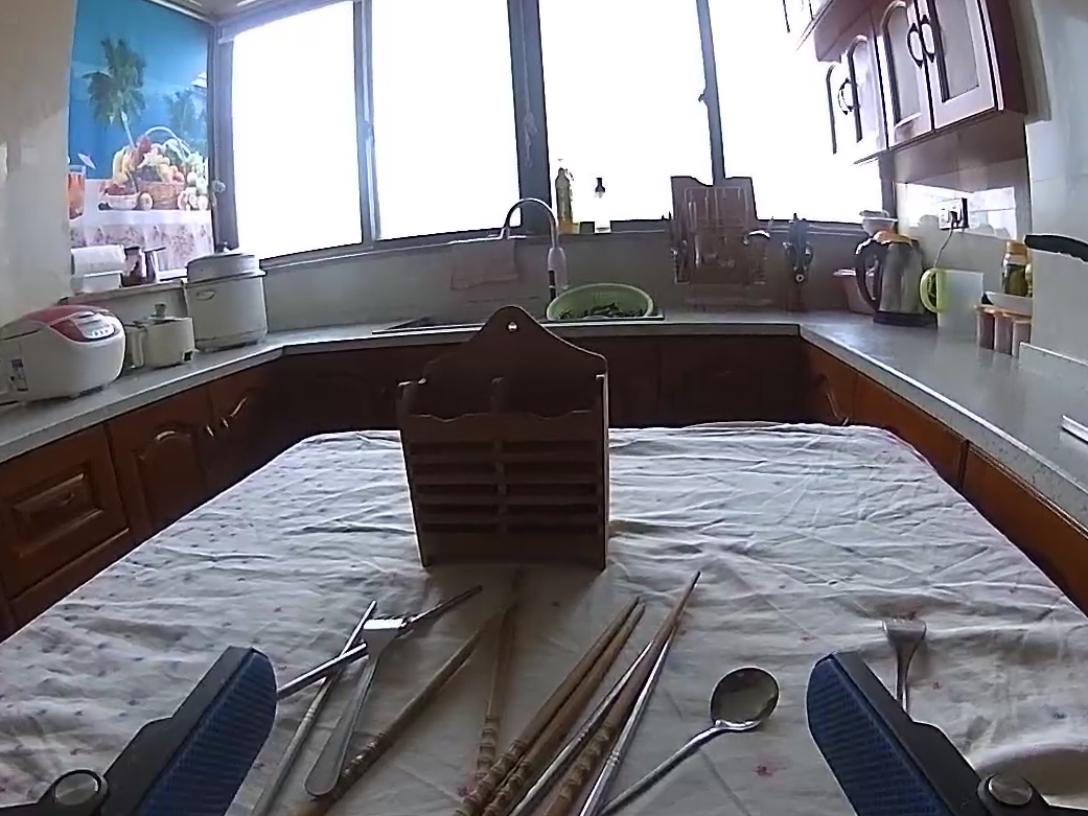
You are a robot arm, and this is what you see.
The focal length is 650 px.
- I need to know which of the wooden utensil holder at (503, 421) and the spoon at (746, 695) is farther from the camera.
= wooden utensil holder
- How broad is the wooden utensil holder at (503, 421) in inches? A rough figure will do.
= 6
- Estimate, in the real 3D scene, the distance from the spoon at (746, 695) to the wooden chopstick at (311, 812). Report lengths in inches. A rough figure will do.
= 8
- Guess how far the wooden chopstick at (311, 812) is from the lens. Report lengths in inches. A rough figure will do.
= 10
